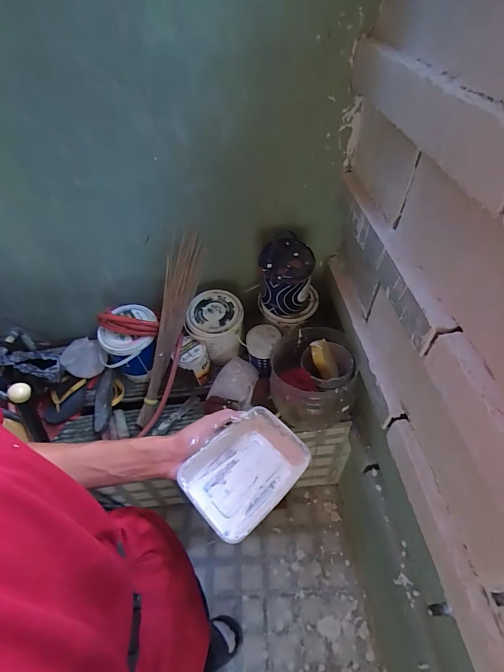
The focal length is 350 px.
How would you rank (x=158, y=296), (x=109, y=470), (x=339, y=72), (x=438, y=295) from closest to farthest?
(x=109, y=470) → (x=438, y=295) → (x=339, y=72) → (x=158, y=296)

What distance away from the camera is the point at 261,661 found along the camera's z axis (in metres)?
1.117

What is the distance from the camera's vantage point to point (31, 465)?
0.283 metres

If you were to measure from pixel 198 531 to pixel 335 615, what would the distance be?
541 mm

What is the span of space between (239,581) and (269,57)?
1.551 metres

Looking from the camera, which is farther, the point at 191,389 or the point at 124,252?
the point at 191,389

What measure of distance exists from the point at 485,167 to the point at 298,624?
4.526 feet

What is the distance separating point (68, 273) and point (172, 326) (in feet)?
1.225

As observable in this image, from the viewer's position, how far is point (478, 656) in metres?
0.537

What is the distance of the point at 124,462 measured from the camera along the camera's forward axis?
0.442 meters

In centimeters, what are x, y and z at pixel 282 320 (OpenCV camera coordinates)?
(9.3, -4.8, 106.1)

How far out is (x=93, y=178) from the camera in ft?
2.928

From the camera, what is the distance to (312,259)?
958 mm

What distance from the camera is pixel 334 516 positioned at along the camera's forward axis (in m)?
1.351

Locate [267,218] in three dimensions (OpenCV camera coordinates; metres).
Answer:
(0.050, -0.389, 1.163)

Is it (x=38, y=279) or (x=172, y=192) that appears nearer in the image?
(x=172, y=192)

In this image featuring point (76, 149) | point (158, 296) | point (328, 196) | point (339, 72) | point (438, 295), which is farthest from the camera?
point (158, 296)

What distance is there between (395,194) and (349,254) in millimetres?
273

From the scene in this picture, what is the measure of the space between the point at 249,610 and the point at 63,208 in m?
1.388

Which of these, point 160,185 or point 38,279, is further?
point 38,279

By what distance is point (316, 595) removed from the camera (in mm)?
1208

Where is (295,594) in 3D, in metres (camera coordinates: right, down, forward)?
(0.149, 0.889, 1.214)

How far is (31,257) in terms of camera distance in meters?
1.045
